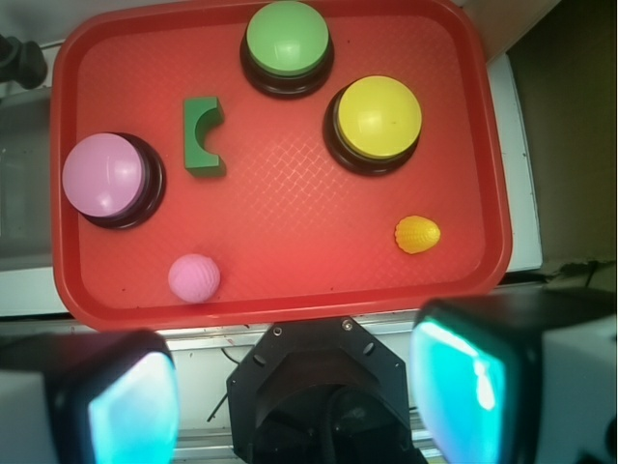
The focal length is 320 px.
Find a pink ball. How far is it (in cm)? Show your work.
Pixel: (194, 276)
Edges: (168, 278), (220, 278)
Apparent size = 220 - 168 = 52 px
Real size ≈ 3.9 cm
Distance = focal length · real size / apparent size = 320 · 3.9 / 52 = 24.0 cm
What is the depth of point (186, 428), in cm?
27.7
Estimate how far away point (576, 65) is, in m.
0.23
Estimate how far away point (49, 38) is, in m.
0.29
